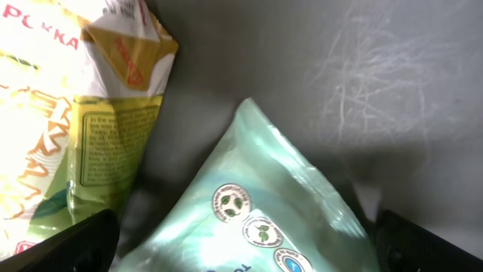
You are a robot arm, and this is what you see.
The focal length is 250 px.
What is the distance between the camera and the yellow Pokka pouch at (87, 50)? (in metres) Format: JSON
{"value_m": 0.073}
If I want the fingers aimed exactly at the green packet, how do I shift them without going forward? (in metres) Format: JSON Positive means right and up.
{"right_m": 0.008, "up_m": 0.002}
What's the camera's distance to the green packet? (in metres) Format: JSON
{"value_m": 0.095}
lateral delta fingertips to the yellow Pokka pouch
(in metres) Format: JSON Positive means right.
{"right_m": -0.046}
